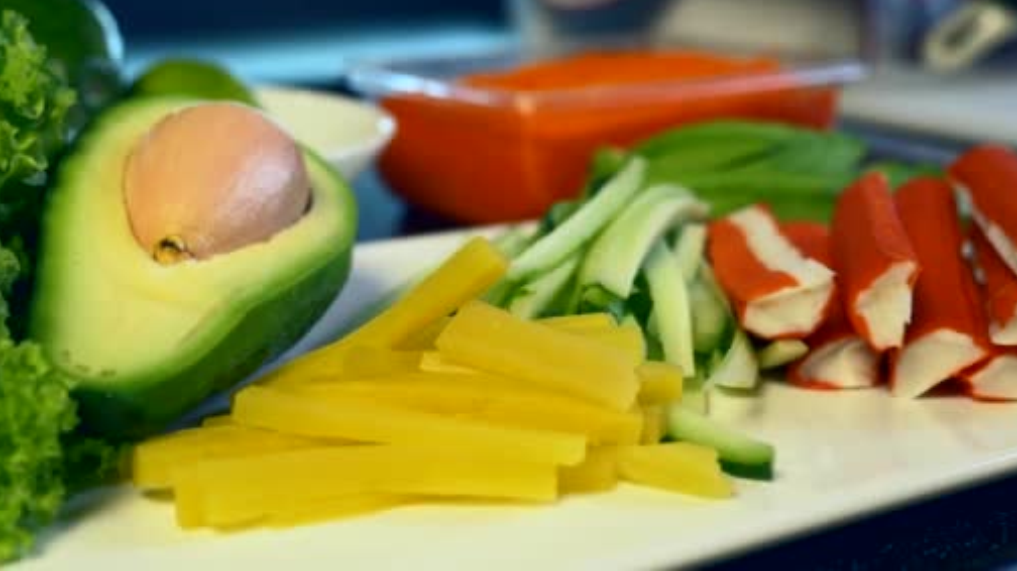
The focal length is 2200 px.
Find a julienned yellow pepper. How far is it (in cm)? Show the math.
Position in the image: (348, 481)
Edge pixels: (182, 489), (553, 469)
Span in pixels = √((553 − 182)² + (489 − 469)²) = 372 px
True span ≈ 8.1 cm
Depth = focal length × true span / span in pixels = 2200 × 8.1 / 372 = 47.9 cm
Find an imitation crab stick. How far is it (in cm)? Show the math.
Position in the image: (937, 293)
Edge pixels: (935, 178), (939, 382)
Span in pixels = √((939 − 935)² + (382 − 178)²) = 204 px
True span ≈ 5.1 cm
Depth = focal length × true span / span in pixels = 2200 × 5.1 / 204 = 55.0 cm
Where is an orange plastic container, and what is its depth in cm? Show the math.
Position in the image: (568, 116)
Edge pixels: (386, 148), (858, 71)
Span in pixels = √((858 − 386)² + (148 − 71)²) = 478 px
True span ≈ 17.2 cm
Depth = focal length × true span / span in pixels = 2200 × 17.2 / 478 = 79.2 cm
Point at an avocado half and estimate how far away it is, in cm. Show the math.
Position in the image: (172, 307)
Edge pixels: (35, 307), (350, 263)
Span in pixels = √((350 − 35)² + (307 − 263)²) = 318 px
True span ≈ 7.2 cm
Depth = focal length × true span / span in pixels = 2200 × 7.2 / 318 = 49.8 cm
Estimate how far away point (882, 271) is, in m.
0.541
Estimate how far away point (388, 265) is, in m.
0.651
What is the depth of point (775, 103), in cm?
81.4
